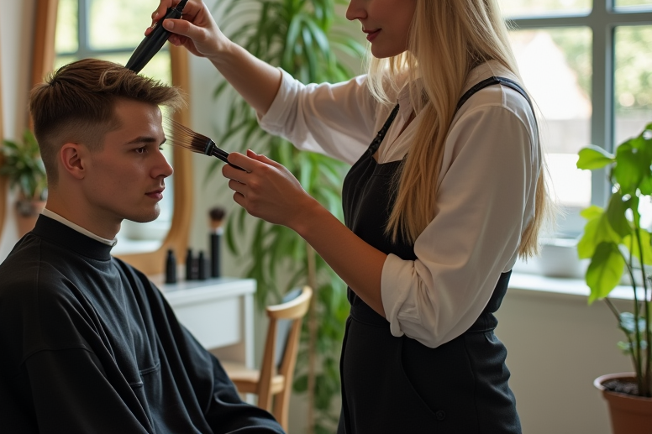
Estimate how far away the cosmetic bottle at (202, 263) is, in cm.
328.9
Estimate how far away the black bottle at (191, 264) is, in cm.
329.3
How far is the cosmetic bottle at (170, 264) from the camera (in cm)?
321.5
